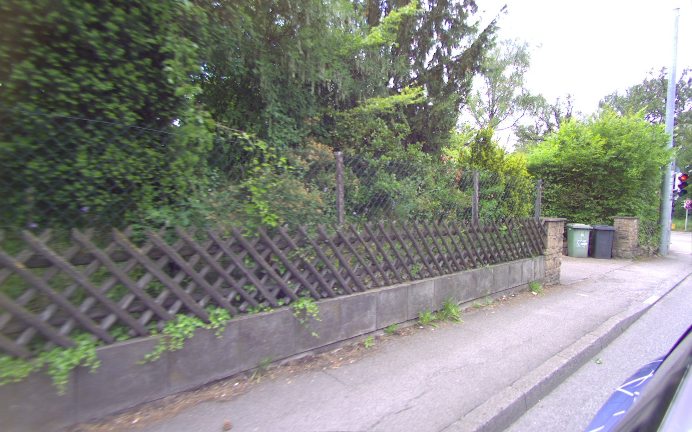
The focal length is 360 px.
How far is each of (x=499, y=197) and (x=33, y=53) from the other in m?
6.86

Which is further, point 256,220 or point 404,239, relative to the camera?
point 404,239

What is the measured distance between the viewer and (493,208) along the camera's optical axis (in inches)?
284

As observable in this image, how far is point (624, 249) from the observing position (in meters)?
11.2

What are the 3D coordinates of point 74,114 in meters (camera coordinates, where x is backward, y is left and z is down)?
(-2.35, 1.75, -0.62)

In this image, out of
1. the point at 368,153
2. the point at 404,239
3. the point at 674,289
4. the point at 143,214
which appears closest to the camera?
the point at 143,214

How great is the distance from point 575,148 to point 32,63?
45.0ft

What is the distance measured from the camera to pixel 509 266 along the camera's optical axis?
557cm

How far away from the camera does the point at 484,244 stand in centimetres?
573

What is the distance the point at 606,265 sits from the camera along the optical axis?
9.65 m

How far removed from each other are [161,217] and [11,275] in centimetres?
95

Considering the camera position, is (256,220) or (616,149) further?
(616,149)

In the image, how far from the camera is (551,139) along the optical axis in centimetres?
1348

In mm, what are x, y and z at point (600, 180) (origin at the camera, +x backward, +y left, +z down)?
(-11739, -8494, -999)

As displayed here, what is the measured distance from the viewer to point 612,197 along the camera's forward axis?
11748 millimetres

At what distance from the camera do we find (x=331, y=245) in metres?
3.64

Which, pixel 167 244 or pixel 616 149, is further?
pixel 616 149

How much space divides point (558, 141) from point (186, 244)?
13463 millimetres

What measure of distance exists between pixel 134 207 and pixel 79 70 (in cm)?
100

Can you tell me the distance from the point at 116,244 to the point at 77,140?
74 cm

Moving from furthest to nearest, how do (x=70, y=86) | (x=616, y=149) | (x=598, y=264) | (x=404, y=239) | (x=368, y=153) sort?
(x=616, y=149)
(x=598, y=264)
(x=368, y=153)
(x=404, y=239)
(x=70, y=86)

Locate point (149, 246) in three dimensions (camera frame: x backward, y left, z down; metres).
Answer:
(-2.34, 1.26, 0.22)

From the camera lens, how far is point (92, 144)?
247 centimetres
